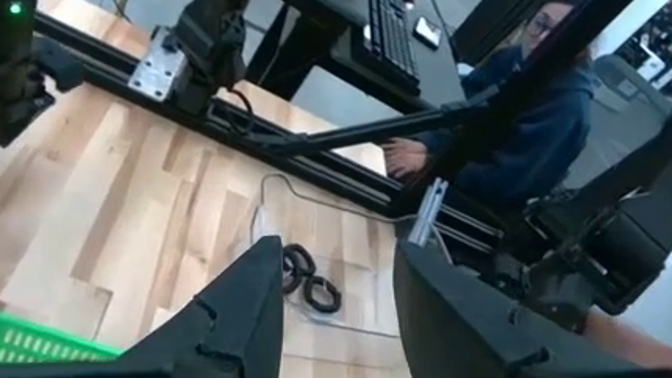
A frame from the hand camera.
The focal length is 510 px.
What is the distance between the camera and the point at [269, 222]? Looks like 25.5 in.
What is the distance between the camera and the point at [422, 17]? Looks like 53.1 in.
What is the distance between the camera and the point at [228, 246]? Looks like 23.2 in.
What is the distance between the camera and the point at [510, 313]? Looks like 3.0 in.
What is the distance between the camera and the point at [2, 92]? Looks like 15.5 in.
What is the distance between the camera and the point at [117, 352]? Looks like 15.1 in.
